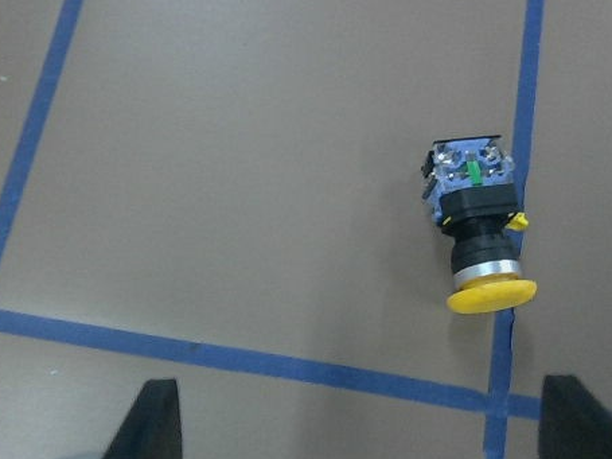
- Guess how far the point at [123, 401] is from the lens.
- 27.4 centimetres.
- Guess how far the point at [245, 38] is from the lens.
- 32.9 centimetres.
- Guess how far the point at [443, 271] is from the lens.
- 29.9 centimetres.
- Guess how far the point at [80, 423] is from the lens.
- 27.0 centimetres.
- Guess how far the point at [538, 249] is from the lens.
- 30.4 centimetres.
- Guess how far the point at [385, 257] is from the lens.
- 29.9 centimetres.
